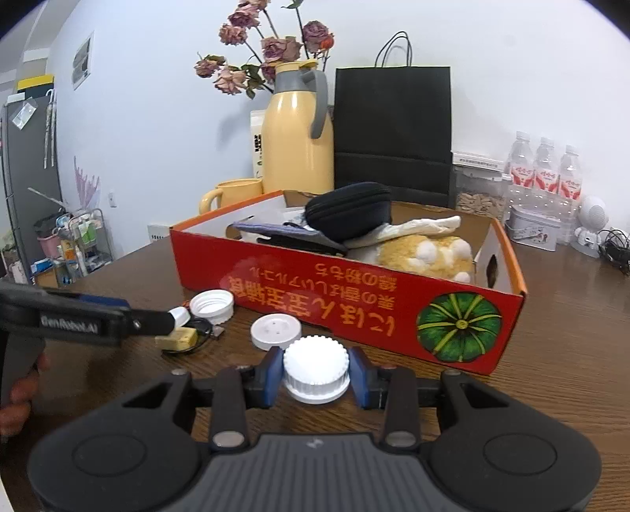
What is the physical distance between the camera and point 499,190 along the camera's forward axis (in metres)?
0.450

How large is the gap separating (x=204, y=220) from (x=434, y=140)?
44.1 cm

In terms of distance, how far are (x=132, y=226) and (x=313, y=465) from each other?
1.589 m

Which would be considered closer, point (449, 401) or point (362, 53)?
point (449, 401)

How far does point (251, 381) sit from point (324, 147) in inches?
19.01

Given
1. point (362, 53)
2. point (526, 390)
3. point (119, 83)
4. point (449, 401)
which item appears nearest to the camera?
point (449, 401)

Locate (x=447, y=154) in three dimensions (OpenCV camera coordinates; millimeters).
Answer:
(249, -248, 479)

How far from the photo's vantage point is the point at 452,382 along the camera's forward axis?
0.081 m

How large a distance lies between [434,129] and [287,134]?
278 millimetres

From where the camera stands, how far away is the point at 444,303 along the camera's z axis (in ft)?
0.576

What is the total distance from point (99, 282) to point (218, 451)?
0.406 meters

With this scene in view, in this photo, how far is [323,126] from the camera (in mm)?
444

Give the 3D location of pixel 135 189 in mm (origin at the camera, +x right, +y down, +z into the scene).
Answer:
(-867, -456, 1155)

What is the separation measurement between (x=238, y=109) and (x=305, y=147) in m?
0.471

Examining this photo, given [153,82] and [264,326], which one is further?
[153,82]

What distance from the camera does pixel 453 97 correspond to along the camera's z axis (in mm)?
508

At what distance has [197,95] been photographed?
2.619 feet

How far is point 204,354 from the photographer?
216 mm

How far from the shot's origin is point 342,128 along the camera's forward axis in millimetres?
564

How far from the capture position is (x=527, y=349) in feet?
0.675

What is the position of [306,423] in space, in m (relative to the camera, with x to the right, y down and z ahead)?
(-0.006, 0.083, 0.162)

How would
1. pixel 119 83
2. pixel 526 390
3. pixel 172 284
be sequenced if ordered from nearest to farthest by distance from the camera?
pixel 526 390 → pixel 172 284 → pixel 119 83

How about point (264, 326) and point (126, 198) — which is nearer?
point (264, 326)
